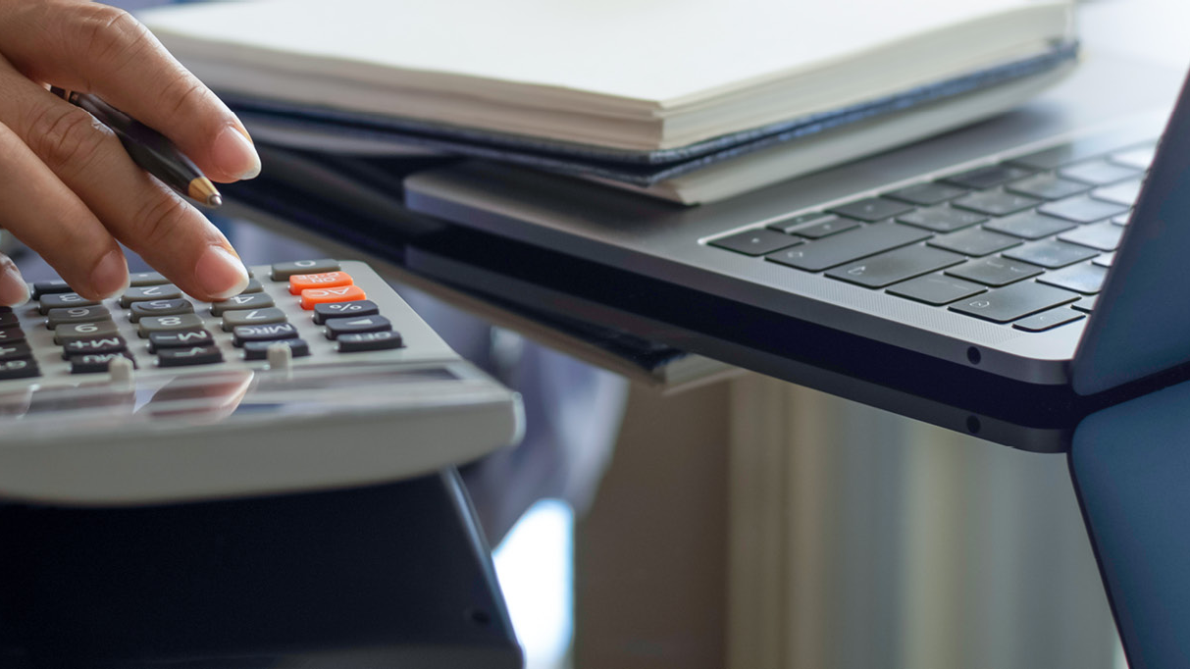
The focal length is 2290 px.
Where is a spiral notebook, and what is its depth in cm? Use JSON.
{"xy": [617, 56], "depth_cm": 55.3}
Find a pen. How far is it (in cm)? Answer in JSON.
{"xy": [147, 148], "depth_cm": 45.8}
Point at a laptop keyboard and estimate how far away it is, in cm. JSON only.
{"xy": [973, 236], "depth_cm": 48.5}
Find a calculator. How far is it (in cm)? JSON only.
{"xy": [202, 392], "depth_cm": 39.4}
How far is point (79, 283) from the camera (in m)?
0.453
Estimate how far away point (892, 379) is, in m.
0.444
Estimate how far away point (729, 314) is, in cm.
47.4
